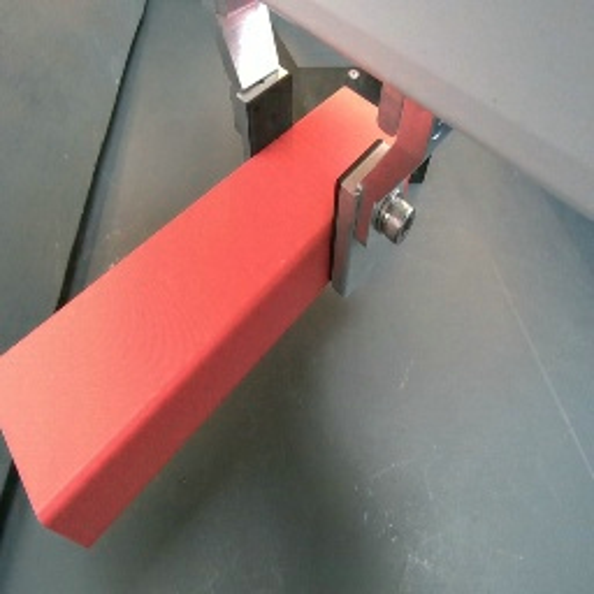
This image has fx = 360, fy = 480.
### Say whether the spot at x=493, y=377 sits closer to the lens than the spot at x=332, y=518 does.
Nope.

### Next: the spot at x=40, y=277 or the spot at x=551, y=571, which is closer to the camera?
The spot at x=551, y=571.

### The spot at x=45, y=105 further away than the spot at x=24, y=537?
Yep.

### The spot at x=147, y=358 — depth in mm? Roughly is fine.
109 millimetres.

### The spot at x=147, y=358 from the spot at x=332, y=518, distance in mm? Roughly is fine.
91 millimetres.

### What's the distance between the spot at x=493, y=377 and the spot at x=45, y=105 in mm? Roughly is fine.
288 millimetres.

